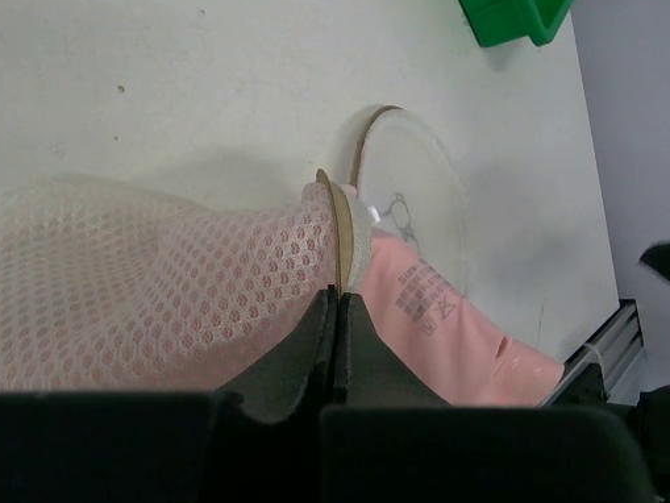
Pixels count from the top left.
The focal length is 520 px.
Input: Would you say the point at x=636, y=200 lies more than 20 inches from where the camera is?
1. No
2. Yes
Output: 2
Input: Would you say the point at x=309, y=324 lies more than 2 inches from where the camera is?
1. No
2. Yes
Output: 2
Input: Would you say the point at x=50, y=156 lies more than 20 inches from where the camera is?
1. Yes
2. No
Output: 2
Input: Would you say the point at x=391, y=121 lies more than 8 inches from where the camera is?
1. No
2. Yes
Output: 2
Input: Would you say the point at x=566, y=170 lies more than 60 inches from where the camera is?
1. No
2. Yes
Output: 1
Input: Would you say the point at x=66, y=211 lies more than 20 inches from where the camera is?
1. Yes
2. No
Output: 2
